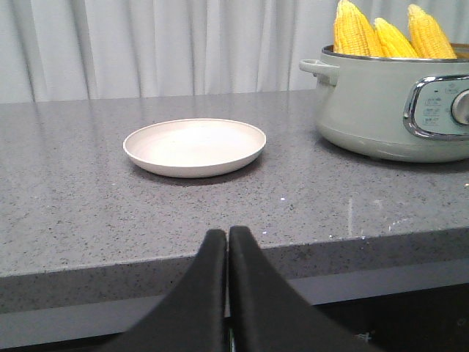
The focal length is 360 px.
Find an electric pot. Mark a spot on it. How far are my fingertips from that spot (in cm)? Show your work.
Where the fingertips would meet: pixel (227, 252), depth ≈ 12.0 cm
Electric pot: pixel (386, 108), depth ≈ 43.9 cm
Forward = object depth − fingertip depth = 43.9 − 12.0 = 31.9 cm
Right of the fingertips ≈ 19.2 cm
Down from the fingertips ≈ -9.4 cm
Straight-line distance = √(forward² + right² + down²) = √(31.9² + 19.2² + (-9.4)²) = 38.4 cm
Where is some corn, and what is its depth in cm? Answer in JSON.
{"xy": [430, 43], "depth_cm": 54.9}
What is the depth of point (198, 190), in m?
0.425
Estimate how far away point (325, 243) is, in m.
0.332
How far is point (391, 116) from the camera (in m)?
0.439
